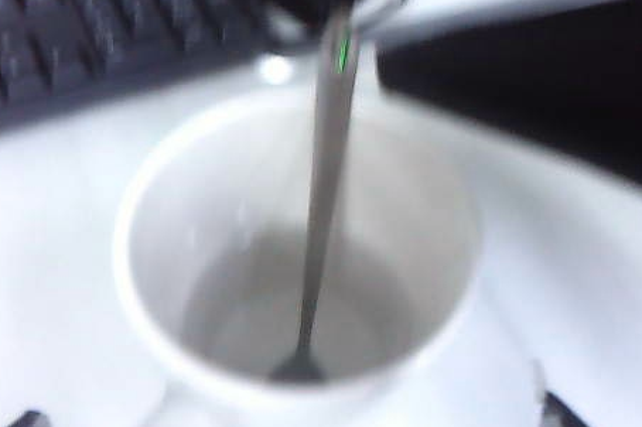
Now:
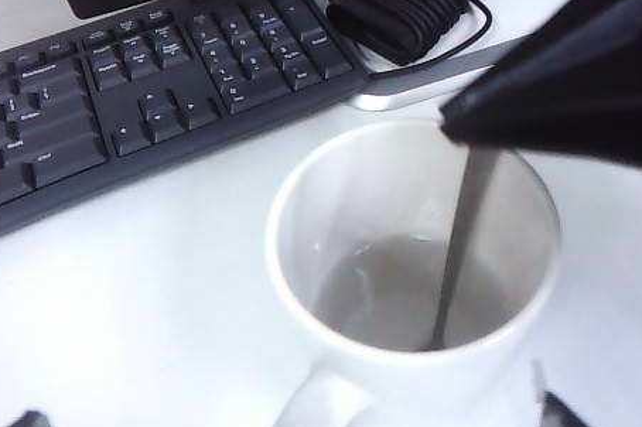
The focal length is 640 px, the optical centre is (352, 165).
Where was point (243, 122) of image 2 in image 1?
[121, 80]
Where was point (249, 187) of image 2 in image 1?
[125, 157]
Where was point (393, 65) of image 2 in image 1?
[301, 29]
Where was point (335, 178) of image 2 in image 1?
[215, 158]
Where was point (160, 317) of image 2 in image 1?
[3, 308]
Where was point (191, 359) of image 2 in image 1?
[38, 360]
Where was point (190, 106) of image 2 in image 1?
[55, 55]
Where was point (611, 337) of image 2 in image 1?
[516, 338]
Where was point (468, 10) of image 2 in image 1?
out of view
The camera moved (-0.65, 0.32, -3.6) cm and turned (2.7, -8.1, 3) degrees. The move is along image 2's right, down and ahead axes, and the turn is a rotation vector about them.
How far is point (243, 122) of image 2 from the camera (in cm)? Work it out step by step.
Same point in image 1: (121, 80)
Lens distortion: small
Corrected for the turn = (121, 80) rotated by (-2.7, 8.1, -3) degrees = (217, 123)
Disparity in x = 217 - 243 = -26 px
Pixels from centre = 217 - 352 = -135 px
Depth = (focal length × move right - pixels from centre × move ahead) / disparity = (640 × (-0.65) - (-135) × (-3.6)) / (-26) = (-416 - 486) / (-26) = -902 / (-26) = 34.7 cm
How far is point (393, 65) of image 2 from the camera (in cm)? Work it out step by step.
Same point in image 1: (301, 29)
Lens distortion: small
Corrected for the turn = (301, 29) rotated by (-2.7, 8.1, -3) degrees = (385, 61)
Disparity in x = 385 - 393 = -8 px, too small to triangulate
Depth ≈ 40.4 cm
